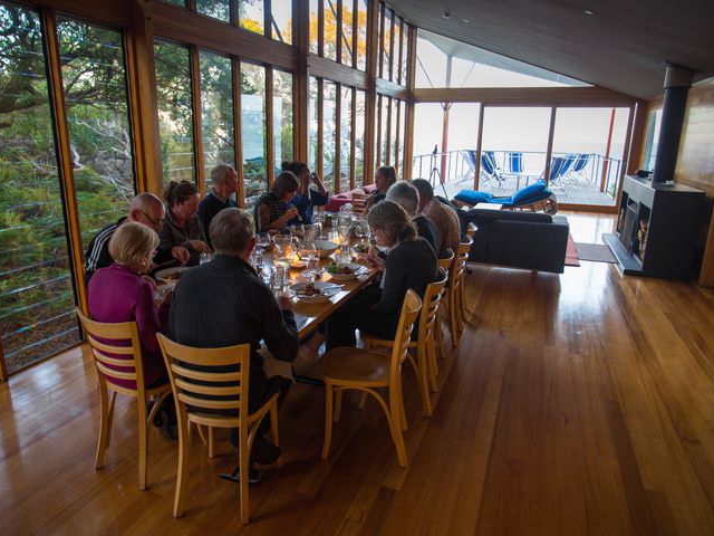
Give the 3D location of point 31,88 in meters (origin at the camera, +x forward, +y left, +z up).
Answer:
(3.20, 2.12, 1.17)

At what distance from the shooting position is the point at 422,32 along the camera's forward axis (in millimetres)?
11816

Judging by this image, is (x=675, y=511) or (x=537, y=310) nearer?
(x=675, y=511)

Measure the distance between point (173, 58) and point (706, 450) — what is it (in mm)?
4825

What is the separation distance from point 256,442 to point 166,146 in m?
3.04

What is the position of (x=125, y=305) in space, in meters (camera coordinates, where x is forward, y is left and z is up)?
(2.11, 0.99, -0.16)

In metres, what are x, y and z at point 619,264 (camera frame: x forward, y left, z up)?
(6.44, -3.31, 0.05)

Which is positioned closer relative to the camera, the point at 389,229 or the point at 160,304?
the point at 160,304

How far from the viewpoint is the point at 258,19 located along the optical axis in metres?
5.73

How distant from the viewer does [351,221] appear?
4423 millimetres

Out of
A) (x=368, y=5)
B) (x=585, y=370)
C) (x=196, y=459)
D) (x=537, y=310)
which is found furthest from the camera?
(x=368, y=5)

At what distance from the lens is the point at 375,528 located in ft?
6.91

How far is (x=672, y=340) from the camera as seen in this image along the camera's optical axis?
421 cm

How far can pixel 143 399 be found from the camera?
2186 millimetres

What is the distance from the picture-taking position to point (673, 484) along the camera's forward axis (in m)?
2.46

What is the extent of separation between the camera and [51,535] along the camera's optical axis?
1.98 metres

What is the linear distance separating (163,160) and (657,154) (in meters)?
6.50

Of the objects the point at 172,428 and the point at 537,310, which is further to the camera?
the point at 537,310

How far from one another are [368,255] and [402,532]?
5.74ft

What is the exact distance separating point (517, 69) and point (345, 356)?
10513mm

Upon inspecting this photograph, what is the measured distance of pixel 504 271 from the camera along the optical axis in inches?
246

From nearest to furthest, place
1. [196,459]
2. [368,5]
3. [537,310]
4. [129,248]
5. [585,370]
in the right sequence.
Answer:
[129,248]
[196,459]
[585,370]
[537,310]
[368,5]

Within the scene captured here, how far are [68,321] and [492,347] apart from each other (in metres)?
3.23
